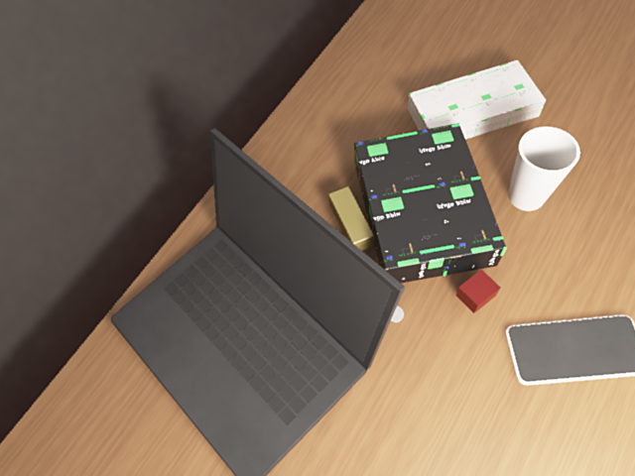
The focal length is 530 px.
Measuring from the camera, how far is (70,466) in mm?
664

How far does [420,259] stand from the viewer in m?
0.696

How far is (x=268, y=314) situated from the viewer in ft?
2.378

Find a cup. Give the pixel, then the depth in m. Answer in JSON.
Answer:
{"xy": [544, 156], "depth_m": 0.749}

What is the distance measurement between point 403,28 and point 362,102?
0.188 metres

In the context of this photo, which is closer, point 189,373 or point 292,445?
point 292,445

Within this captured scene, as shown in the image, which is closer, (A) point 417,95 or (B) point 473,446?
(B) point 473,446

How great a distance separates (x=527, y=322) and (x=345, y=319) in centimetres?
24.5

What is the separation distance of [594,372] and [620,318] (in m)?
0.082

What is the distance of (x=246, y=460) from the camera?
0.641 metres

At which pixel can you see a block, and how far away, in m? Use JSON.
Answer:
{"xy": [477, 291], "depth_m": 0.699}

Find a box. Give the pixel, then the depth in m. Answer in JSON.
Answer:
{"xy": [427, 204], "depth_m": 0.733}

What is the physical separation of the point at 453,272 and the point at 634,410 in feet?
0.858

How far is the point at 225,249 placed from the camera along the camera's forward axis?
779 mm

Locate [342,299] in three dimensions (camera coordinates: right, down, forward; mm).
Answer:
(30, 73, 629)

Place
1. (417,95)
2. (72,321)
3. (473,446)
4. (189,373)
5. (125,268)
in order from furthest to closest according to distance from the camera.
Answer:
(125,268)
(72,321)
(417,95)
(189,373)
(473,446)

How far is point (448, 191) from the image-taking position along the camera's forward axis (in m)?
0.739

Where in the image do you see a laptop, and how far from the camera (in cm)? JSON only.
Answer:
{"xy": [260, 317], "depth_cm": 72.4}

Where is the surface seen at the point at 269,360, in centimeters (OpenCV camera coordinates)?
(-6.4, 16.1, 69.6)

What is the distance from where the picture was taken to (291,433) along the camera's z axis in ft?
2.137

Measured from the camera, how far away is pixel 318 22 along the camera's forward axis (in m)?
1.223
